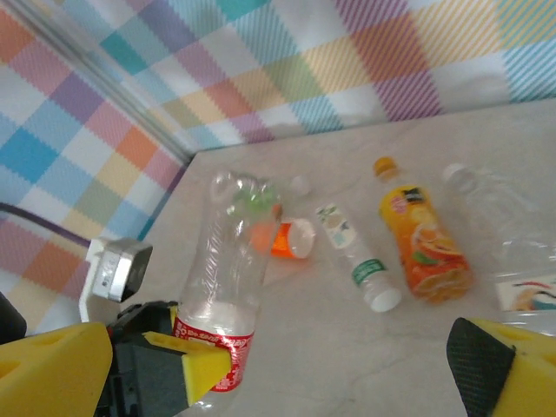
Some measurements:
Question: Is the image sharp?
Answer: No, it's somewhat blurry.

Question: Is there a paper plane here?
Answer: No, there isn't one.

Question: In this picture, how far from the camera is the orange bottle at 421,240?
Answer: 357 mm

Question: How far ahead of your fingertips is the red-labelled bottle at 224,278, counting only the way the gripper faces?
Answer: 136 mm

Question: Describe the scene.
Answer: Several bottles lie on a pale surface, including clear plastic ones and one with an orange fruit design. Yellow and black gripper parts show at the lower edges. Colourful checked material covers the background.

